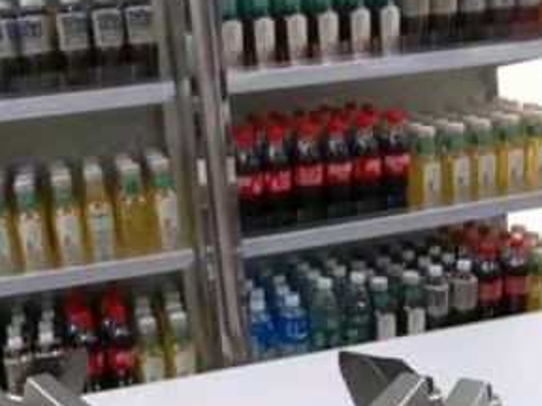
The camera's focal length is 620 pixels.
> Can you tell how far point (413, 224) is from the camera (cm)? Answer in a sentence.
The depth of point (413, 224) is 147.1 cm.
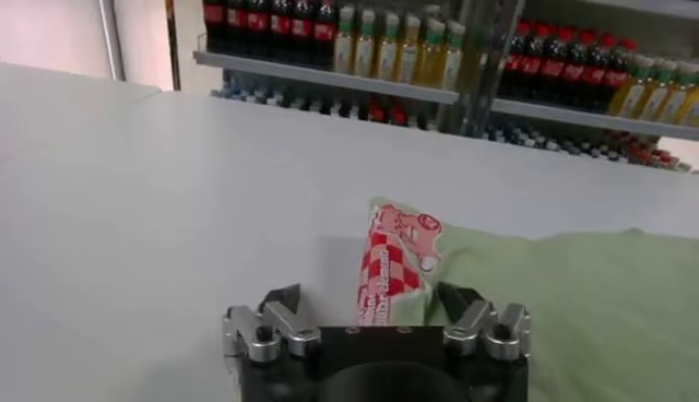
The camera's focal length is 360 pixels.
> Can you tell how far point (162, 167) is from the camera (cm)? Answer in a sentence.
The depth of point (162, 167) is 35.1 cm.
